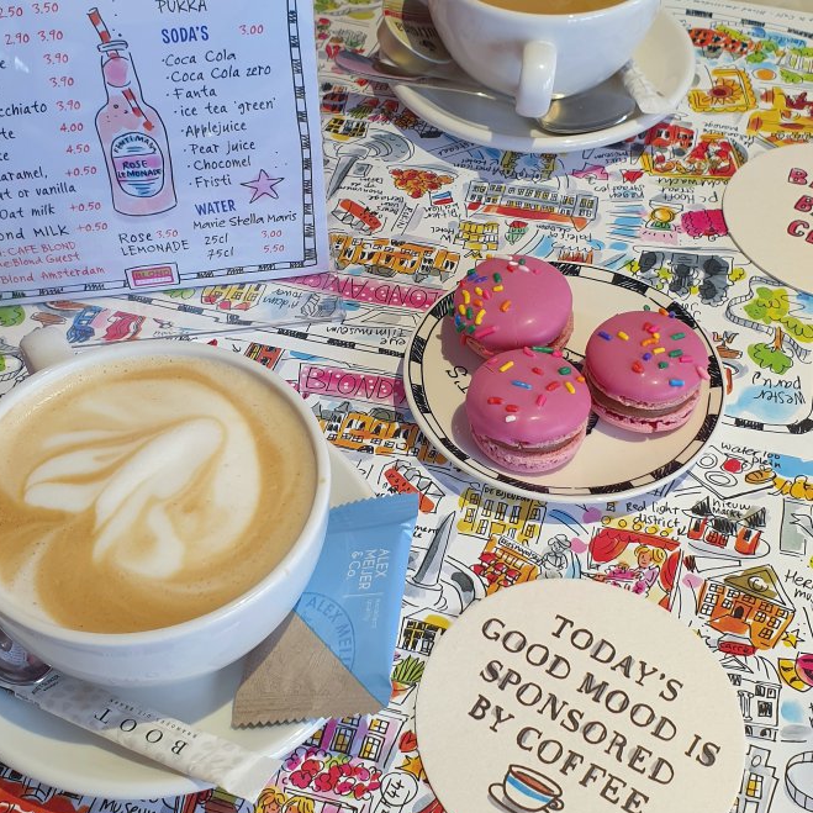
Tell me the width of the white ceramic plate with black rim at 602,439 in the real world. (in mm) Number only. 109
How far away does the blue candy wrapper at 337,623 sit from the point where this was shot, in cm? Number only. 43.5
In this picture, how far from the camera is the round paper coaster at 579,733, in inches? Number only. 17.3
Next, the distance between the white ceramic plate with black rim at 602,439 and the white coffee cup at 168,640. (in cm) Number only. 18.4
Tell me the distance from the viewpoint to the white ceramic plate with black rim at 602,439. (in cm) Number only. 50.4
